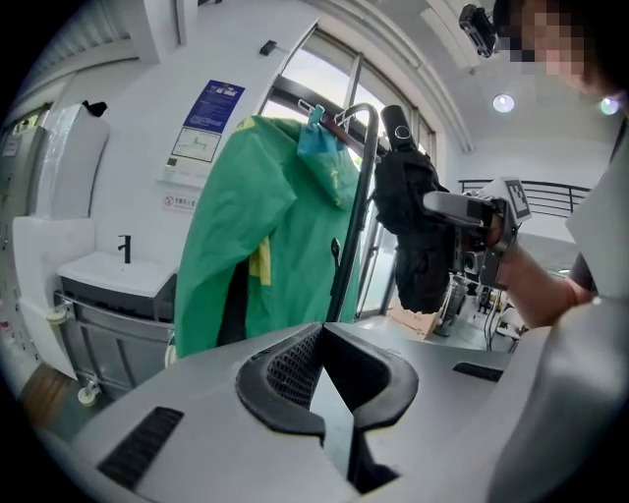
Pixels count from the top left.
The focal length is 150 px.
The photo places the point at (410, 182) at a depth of 14.2 centimetres.
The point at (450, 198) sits 12.6 centimetres from the camera.
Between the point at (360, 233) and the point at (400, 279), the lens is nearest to the point at (400, 279).
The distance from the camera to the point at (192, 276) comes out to 16.8 centimetres.
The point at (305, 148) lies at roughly 28.5 centimetres from the camera.
